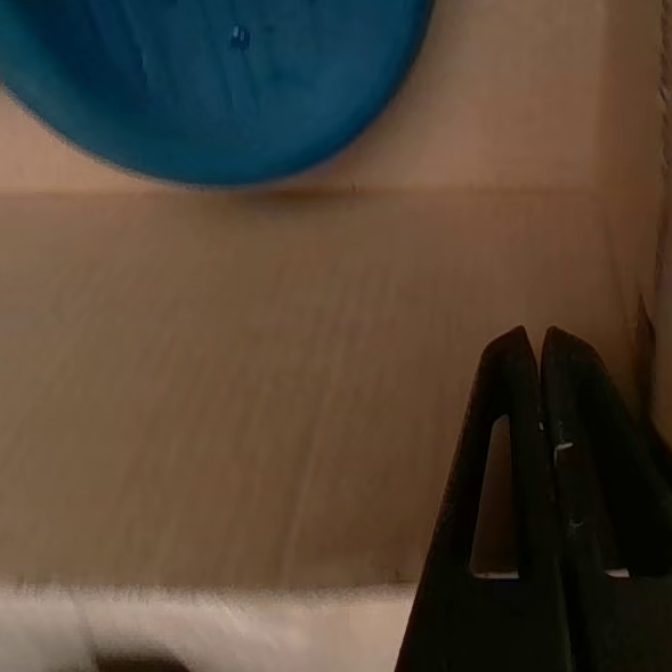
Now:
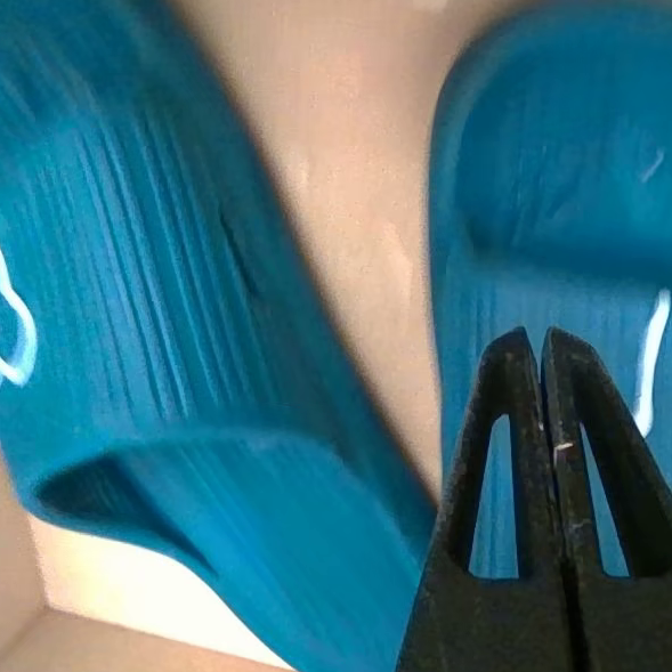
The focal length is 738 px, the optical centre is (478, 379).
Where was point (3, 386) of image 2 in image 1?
out of view
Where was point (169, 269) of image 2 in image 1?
out of view
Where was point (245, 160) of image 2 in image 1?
out of view
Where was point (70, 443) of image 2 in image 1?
out of view
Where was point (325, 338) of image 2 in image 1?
out of view
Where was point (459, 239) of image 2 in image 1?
out of view
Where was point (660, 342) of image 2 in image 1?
out of view
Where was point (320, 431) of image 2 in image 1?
out of view
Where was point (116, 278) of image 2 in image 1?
out of view
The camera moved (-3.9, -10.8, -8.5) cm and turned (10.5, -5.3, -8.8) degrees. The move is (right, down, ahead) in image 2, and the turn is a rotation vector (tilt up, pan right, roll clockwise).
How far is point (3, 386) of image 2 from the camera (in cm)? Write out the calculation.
Same point in image 1: out of view, so can't triangulate
Depth by eye ≈ 18.3 cm
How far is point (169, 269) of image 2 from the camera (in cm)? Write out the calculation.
Same point in image 1: out of view, so can't triangulate
Depth by eye ≈ 19.1 cm
